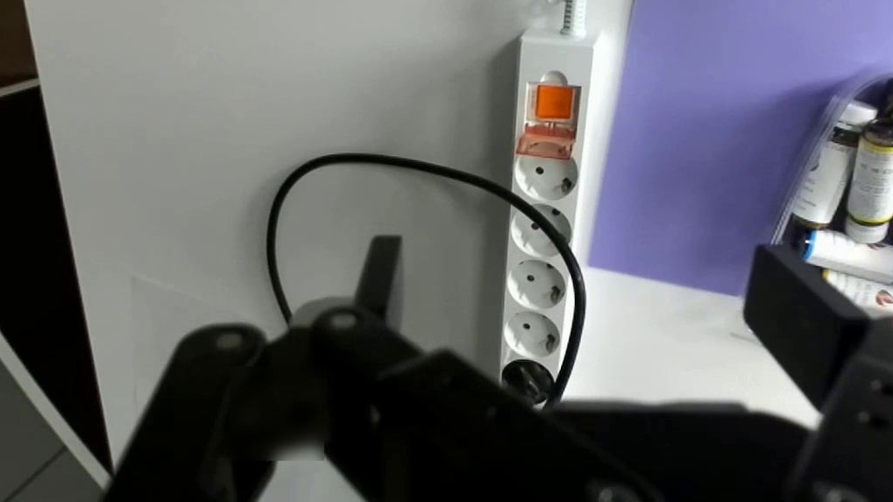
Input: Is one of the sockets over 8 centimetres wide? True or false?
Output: false
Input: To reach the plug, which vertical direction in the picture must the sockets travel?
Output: down
